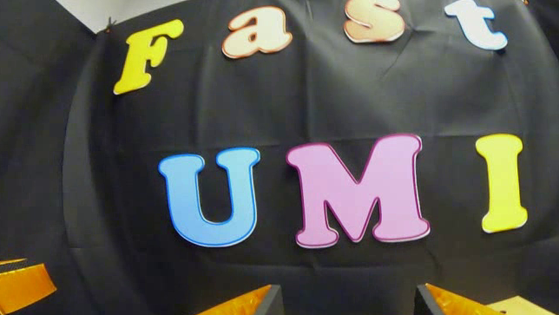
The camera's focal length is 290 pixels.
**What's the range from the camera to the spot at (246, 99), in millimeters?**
It's roughly 799 mm from the lens.

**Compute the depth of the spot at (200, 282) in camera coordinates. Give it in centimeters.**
Close to 73.7 cm.

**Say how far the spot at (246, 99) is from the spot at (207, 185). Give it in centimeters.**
roughly 30.1 cm

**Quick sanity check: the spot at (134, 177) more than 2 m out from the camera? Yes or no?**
No

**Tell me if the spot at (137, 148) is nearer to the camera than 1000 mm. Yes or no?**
Yes

